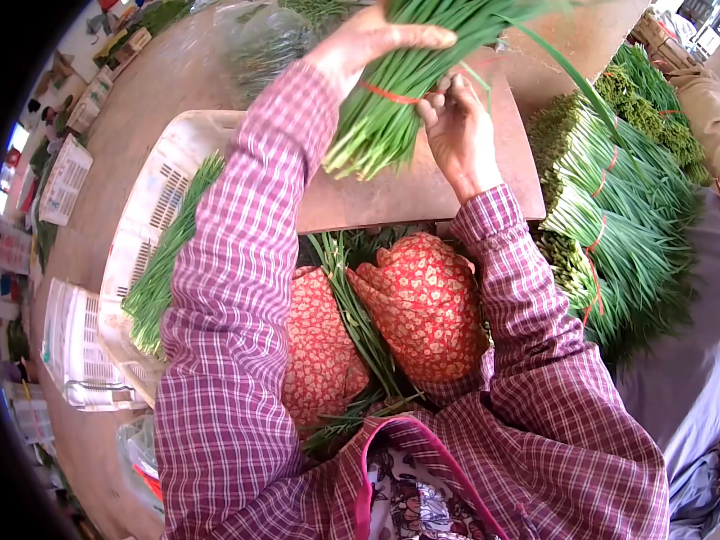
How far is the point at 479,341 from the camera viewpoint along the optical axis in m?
0.358

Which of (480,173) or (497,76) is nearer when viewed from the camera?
(480,173)

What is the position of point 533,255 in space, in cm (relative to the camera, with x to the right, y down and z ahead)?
(17.7, -1.7, 24.5)

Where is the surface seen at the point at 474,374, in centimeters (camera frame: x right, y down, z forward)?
(15.4, 14.5, 34.0)

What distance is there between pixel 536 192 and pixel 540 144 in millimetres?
336

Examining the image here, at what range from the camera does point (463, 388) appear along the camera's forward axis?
33.7 cm

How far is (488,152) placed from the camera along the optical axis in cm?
23.0

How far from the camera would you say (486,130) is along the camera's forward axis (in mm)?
222

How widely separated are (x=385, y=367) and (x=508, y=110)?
0.495m

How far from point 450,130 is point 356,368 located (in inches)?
14.17

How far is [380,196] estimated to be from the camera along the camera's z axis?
15.92 inches

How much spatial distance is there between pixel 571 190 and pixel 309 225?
42.3 cm

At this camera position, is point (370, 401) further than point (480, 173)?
Yes

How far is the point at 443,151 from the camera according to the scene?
25.5 cm

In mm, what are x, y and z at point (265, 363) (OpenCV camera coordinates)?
(-88, 82, 233)

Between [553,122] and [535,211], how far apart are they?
0.400 m

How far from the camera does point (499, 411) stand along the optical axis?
0.247 meters

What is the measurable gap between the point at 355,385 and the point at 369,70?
1.352 ft

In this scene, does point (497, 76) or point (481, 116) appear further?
point (497, 76)

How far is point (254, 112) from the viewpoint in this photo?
6.89 inches

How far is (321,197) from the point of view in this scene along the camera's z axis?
1.413ft
